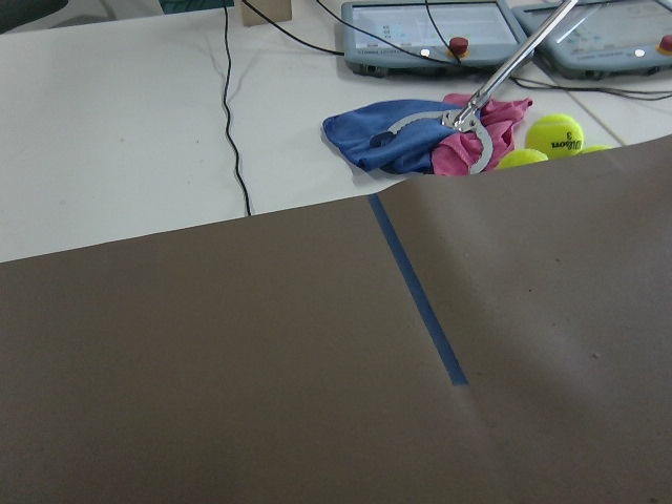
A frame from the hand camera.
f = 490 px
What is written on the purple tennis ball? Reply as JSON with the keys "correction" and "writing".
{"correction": "The tennis ball is yellow-green, not purple.", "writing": "Wilson 3"}

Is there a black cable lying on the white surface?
Yes, a thin black cable runs across the white surface.

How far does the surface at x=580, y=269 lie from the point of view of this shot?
about 40.2 centimetres

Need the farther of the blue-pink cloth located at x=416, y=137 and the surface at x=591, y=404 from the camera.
the blue-pink cloth located at x=416, y=137

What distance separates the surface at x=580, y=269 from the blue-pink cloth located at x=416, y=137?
about 31.1 centimetres

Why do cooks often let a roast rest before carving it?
Resting helps the meat hold on to more of its juices when it is cut.

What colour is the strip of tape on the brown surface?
Blue

